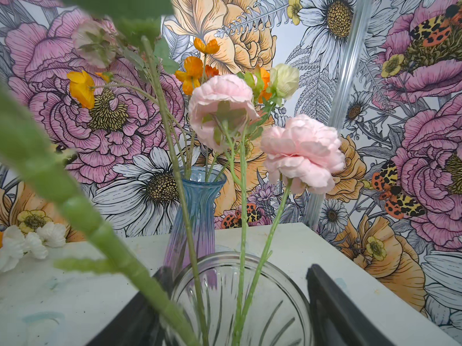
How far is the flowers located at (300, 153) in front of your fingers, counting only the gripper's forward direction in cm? approximately 9.5 centimeters
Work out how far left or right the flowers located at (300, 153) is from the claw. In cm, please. 5.5 centimeters right
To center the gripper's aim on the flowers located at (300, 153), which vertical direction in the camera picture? up
